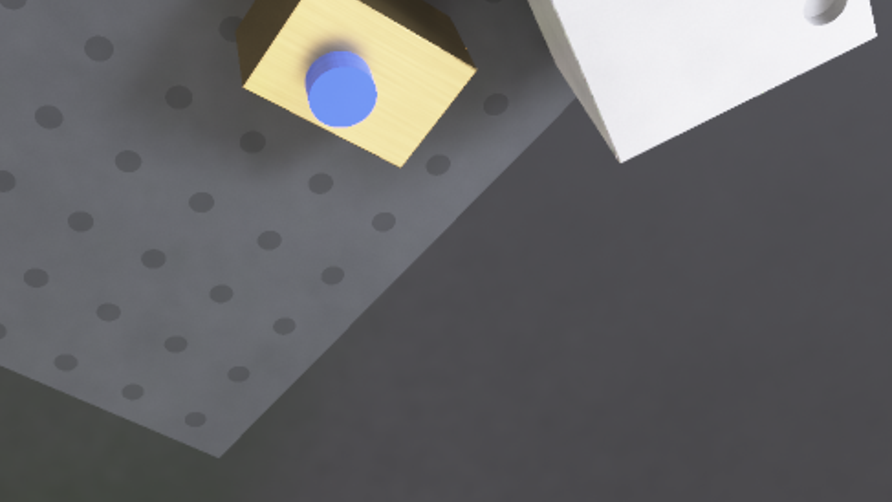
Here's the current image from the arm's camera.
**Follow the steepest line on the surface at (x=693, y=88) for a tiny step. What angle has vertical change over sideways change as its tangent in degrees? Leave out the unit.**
0

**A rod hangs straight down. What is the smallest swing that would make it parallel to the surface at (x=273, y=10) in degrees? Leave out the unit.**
0

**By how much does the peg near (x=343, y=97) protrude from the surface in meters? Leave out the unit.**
0.011

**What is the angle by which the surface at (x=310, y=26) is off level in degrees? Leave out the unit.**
0

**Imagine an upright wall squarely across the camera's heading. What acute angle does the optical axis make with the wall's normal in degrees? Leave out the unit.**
50

